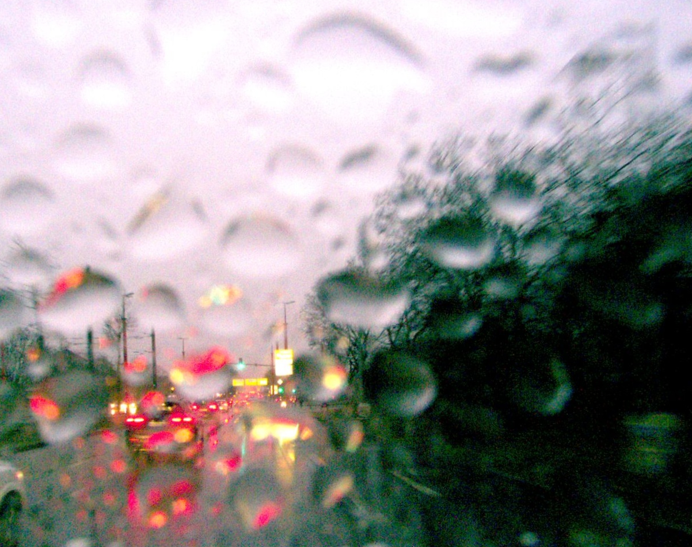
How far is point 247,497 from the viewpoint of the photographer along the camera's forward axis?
196 ft

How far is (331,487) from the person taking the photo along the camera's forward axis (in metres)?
61.2

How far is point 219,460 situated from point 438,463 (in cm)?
532

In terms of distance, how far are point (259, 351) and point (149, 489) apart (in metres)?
52.3

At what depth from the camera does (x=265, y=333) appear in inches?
2544

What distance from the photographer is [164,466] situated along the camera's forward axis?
41.0 feet

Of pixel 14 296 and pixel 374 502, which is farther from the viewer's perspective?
pixel 14 296

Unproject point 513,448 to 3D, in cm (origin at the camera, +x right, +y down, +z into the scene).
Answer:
(403, 421, 1388)

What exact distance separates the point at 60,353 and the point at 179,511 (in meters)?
17.5

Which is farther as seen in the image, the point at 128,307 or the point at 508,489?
the point at 128,307

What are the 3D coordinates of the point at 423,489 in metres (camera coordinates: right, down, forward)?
(1.31, 3.58, 9.25)

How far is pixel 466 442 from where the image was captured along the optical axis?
16399 mm

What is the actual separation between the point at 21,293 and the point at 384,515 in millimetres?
18526

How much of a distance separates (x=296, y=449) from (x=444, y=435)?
150 feet

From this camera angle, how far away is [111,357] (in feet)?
89.1

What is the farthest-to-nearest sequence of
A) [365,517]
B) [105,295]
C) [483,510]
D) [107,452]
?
[105,295] > [107,452] > [483,510] > [365,517]

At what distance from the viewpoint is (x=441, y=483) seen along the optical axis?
992cm

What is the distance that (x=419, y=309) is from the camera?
968 inches

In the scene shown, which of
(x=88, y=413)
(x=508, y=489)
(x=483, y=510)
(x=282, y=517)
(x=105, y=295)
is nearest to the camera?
(x=483, y=510)

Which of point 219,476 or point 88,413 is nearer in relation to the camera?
point 219,476

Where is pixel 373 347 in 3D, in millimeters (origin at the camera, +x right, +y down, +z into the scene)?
(2056, 5976, 46482)

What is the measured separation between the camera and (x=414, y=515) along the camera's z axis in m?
7.13

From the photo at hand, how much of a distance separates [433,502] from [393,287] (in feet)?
48.3
